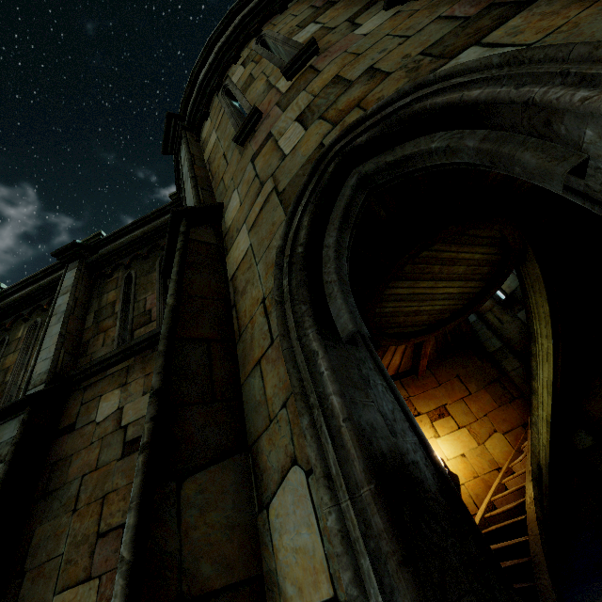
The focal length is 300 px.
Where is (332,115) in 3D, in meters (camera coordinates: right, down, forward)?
(0.28, -1.64, 2.65)

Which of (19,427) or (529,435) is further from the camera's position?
(529,435)

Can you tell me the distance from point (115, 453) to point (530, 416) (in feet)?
24.9

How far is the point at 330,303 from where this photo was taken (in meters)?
2.07

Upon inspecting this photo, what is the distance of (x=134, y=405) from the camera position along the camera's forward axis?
15.8 feet

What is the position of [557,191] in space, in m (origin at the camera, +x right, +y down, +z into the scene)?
(1.42, -0.61, 1.67)

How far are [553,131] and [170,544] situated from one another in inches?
111

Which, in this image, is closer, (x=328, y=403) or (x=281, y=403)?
(x=328, y=403)

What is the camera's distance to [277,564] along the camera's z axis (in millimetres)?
1531

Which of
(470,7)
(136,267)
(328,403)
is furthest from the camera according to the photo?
(136,267)

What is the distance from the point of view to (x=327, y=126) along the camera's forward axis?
261 cm

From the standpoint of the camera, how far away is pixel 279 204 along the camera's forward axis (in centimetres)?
268

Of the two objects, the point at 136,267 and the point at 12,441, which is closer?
the point at 12,441

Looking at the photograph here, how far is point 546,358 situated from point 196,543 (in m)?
7.47

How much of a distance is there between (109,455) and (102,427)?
0.59m

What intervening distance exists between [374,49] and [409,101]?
4.66 ft

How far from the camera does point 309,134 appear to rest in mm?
2777

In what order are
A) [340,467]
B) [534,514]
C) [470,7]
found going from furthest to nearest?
[534,514] > [470,7] > [340,467]

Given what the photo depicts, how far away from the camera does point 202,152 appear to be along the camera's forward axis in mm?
6047

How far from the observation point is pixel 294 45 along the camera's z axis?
410 centimetres

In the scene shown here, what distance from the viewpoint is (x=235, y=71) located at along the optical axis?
5.58 metres

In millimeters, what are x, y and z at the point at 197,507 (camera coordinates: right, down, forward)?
(-585, 1163, 1695)

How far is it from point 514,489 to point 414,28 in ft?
26.4
